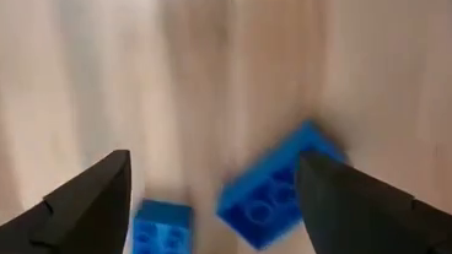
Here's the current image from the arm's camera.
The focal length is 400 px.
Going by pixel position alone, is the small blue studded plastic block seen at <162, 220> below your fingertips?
yes
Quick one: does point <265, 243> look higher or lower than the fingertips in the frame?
lower
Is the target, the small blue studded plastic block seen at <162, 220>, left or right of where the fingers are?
left
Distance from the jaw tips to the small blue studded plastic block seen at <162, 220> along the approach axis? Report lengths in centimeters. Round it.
8 centimeters
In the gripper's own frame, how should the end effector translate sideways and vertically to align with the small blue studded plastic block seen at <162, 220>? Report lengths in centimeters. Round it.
left: 2 centimeters and down: 8 centimeters
